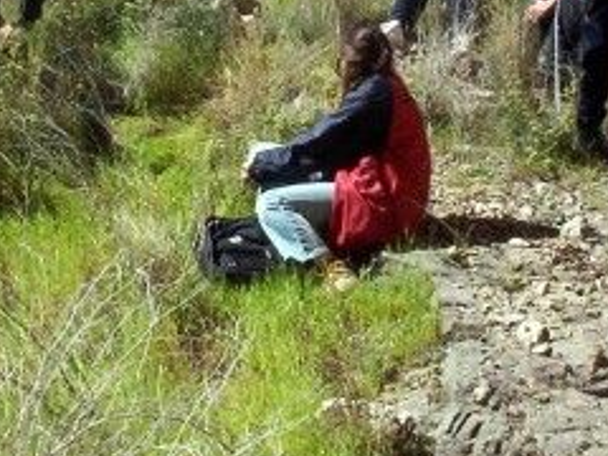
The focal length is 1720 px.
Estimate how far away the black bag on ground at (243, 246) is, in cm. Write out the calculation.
Opposite edges: (197, 258), (279, 259)
True span ≈ 33.3 cm
Span in the image = sqrt((279 - 197)^2 + (259 - 258)^2) = 82 px
Depth = focal length * true span / span in the image = 1720 * 33.3 / 82 = 698.5 cm
